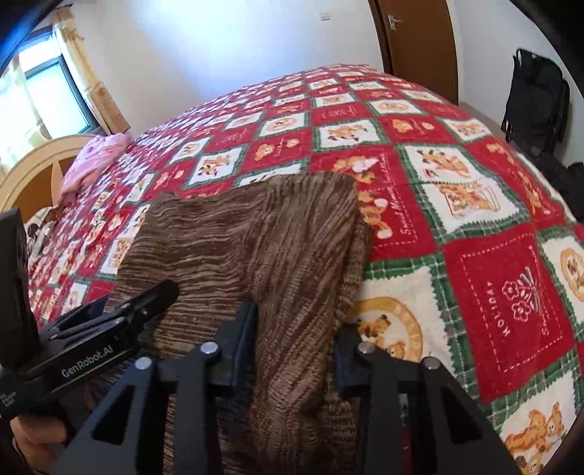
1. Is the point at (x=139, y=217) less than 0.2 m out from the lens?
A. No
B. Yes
A. No
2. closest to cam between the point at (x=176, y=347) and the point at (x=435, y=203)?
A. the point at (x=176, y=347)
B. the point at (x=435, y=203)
A. the point at (x=176, y=347)
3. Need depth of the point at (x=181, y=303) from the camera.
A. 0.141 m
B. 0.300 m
A. 0.141 m
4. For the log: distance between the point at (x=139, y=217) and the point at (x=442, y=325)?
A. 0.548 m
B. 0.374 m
B. 0.374 m
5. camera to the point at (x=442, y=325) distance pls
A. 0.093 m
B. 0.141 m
A. 0.093 m
